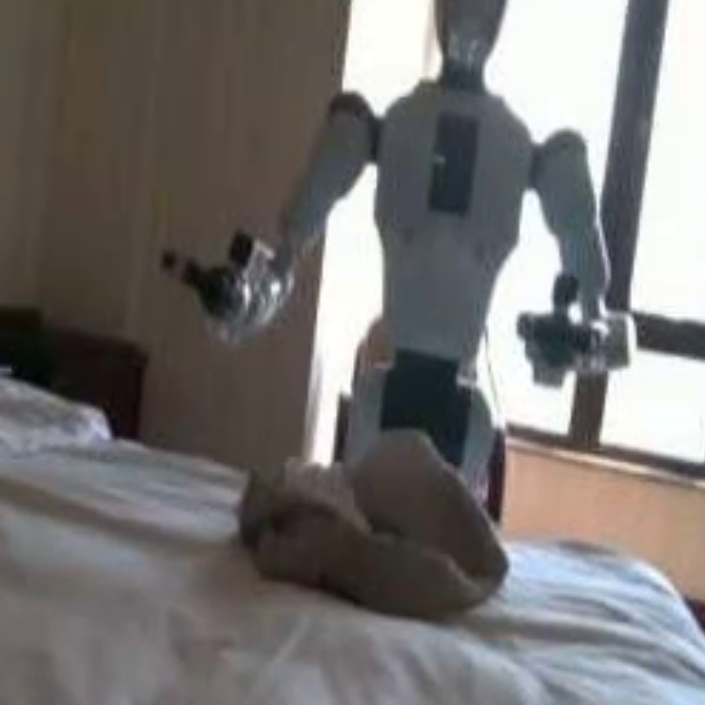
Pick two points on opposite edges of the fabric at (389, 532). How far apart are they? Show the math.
Physical size: about 29.4 cm
Edges: (260, 570), (479, 506)
Size in pixels = sqrt((479 - 260)^2 + (570 - 506)^2) = 228 px
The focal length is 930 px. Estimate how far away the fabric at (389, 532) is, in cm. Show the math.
Distance = focal length * physical size / size in pixels = 930 * 29.4 / 228 = 119.9 cm
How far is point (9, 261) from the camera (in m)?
3.576
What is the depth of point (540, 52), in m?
4.332
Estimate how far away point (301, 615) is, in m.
0.932
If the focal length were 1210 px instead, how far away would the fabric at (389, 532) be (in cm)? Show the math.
Distance = focal length * physical size / size in pixels = 1210 * 29.4 / 228 = 156.0 cm
